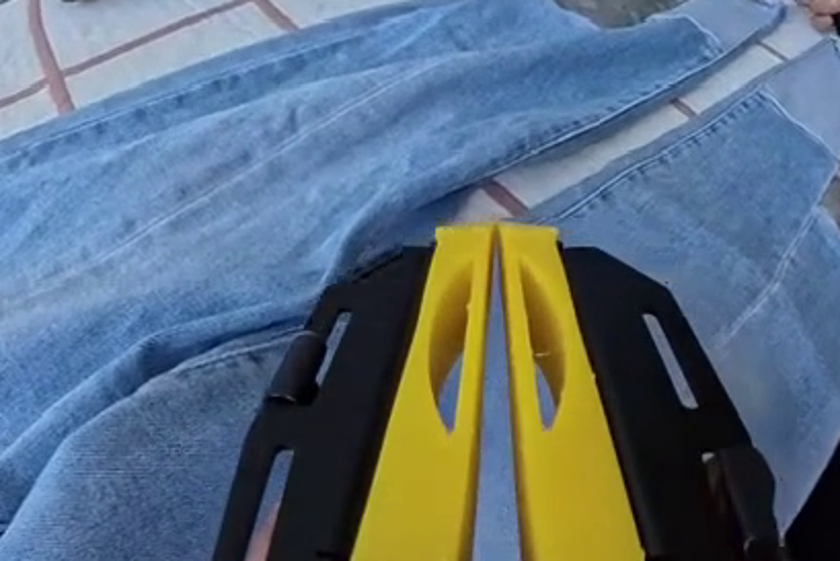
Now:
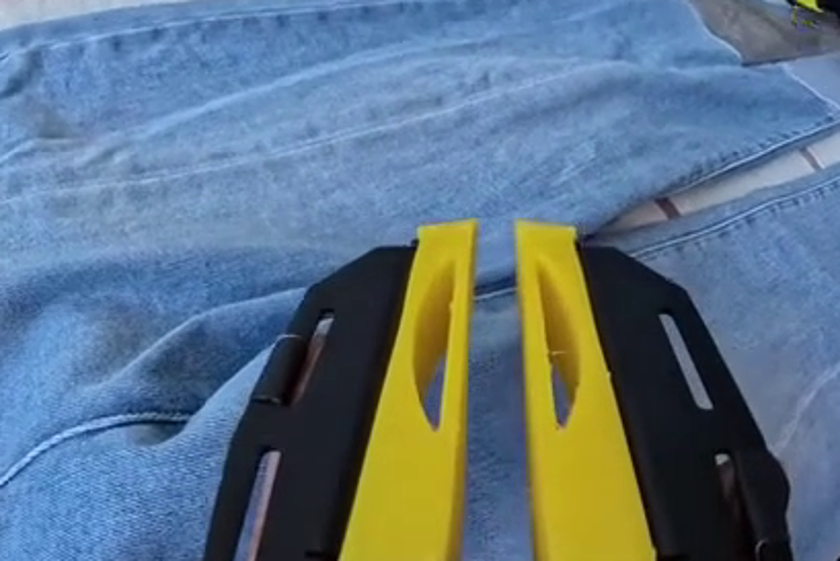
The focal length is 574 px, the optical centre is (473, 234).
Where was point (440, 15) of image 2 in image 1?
[259, 82]
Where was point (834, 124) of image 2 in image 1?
[711, 64]
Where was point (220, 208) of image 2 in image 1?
[53, 322]
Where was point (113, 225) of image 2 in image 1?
out of view
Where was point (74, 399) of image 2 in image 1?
out of view
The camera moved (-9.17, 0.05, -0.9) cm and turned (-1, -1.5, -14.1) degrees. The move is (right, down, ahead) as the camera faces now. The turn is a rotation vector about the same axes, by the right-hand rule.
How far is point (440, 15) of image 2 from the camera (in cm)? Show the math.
In image 1: (259, 82)
Lens distortion: too large to triangulate
Depth ≈ 40.6 cm
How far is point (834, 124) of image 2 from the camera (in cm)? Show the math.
In image 1: (711, 64)
Lens distortion: too large to triangulate
Depth ≈ 50.4 cm
